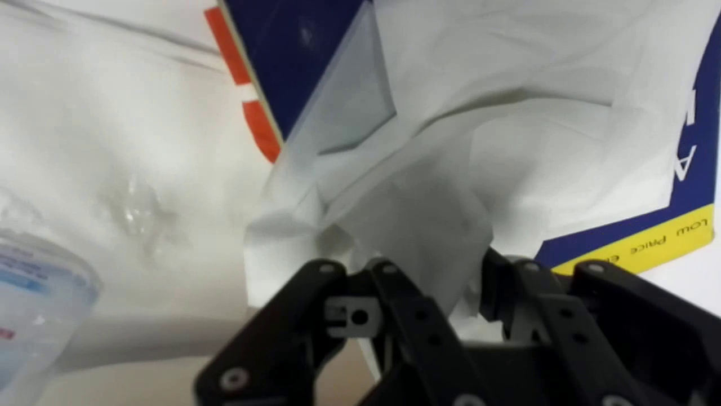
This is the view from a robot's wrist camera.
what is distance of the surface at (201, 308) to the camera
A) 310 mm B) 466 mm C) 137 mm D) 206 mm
D
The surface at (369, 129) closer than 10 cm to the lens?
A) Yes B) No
B
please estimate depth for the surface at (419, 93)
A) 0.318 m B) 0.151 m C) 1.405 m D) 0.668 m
B
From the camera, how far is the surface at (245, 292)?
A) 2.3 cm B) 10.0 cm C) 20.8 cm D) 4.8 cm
C
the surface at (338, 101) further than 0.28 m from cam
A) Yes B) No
B
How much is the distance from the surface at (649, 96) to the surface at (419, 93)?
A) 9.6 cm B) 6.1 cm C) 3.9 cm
A
